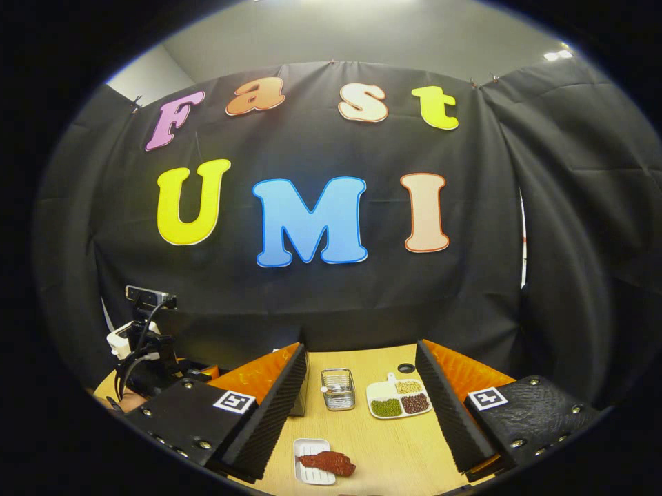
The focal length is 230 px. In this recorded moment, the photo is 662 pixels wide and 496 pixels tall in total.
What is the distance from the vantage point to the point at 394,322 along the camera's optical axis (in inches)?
26.18

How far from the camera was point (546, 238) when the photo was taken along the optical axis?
1.603 feet

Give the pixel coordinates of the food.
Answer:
(327, 463)

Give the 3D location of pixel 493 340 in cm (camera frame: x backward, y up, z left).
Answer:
(-61.1, -40.8, -61.3)

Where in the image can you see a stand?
(143,332)

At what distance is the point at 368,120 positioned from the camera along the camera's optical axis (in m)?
0.650

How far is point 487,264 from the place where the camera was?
2.144 feet

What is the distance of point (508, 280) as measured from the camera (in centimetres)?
64.0

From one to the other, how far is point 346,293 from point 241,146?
64.5 centimetres

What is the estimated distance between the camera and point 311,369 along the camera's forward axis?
22.22 inches

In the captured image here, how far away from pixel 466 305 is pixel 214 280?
87.0cm

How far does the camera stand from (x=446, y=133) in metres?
0.660

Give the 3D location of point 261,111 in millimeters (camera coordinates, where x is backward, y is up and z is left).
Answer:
(-625, 548, 265)

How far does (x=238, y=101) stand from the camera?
61.8 centimetres

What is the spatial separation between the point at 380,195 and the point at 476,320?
0.627m

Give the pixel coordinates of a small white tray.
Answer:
[304,450]

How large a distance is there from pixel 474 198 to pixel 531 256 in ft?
1.101

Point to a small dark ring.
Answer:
(407,368)

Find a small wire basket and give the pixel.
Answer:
(338, 389)
